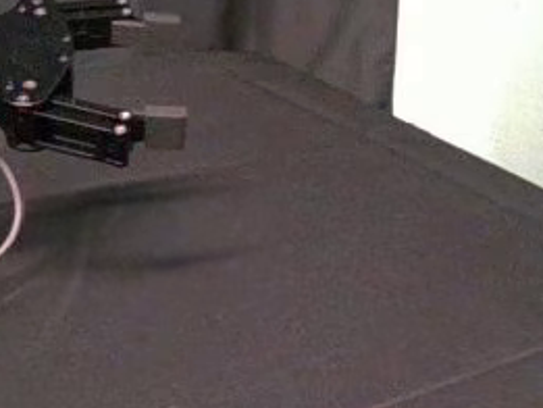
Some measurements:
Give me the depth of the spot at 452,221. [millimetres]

Estimated at 494 millimetres.

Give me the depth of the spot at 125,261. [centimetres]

43.9 centimetres, roughly.

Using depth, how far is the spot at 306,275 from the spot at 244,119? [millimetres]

Roughly 269 millimetres.

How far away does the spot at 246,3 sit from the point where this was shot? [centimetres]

90.5 centimetres, roughly.

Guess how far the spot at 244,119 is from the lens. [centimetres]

The depth is 67.1 centimetres.

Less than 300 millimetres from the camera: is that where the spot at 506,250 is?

no

